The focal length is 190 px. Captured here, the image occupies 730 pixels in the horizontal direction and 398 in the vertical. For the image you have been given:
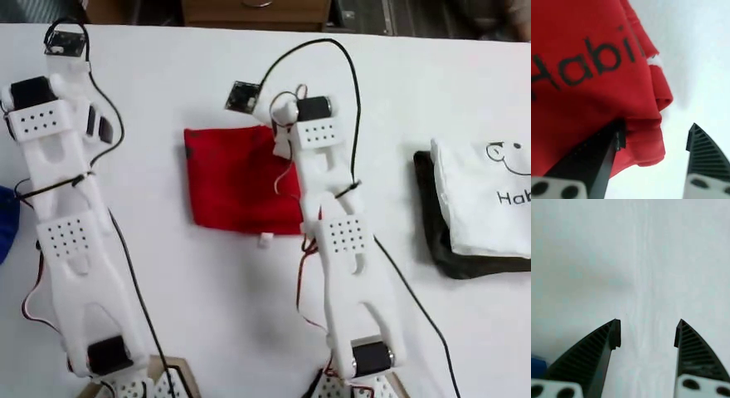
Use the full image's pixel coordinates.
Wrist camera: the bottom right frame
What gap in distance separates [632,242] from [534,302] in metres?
0.113

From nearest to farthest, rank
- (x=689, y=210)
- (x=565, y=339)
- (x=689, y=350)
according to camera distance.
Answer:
(x=689, y=350) → (x=689, y=210) → (x=565, y=339)

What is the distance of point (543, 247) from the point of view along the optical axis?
17.7cm

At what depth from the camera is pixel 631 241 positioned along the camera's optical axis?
169 mm

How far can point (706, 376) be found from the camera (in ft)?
0.260

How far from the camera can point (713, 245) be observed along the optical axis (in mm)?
163

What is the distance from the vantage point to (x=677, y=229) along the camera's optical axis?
164 millimetres

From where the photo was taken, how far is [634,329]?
0.182m

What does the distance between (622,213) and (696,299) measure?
0.101 m

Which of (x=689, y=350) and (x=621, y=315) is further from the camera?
(x=621, y=315)

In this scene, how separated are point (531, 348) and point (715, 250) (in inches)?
7.94

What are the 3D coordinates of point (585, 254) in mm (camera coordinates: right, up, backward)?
(-42, 41, -174)

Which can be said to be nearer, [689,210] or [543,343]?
[689,210]

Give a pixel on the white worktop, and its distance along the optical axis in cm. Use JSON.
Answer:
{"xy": [621, 248], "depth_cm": 17.1}

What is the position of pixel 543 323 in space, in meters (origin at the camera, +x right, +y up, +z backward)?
(-0.088, -0.025, -0.189)

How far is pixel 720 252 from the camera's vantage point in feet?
0.537

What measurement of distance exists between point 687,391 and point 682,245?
127 millimetres

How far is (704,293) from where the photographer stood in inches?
6.73
